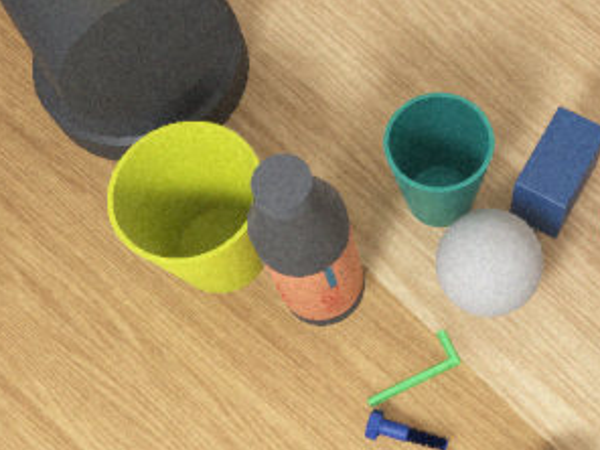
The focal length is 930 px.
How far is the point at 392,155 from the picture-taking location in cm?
55.9

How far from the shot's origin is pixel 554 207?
55.5 centimetres

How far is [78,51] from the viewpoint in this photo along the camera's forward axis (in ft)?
1.754

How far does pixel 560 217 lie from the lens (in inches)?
22.16

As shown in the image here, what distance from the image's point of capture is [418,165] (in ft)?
2.022

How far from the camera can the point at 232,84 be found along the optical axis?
642 millimetres

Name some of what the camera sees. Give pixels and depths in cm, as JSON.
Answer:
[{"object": "bolt", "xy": [402, 432], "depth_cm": 55.8}, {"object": "ball", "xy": [489, 262], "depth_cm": 53.2}]

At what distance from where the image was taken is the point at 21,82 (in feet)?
2.302

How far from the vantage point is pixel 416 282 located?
602mm
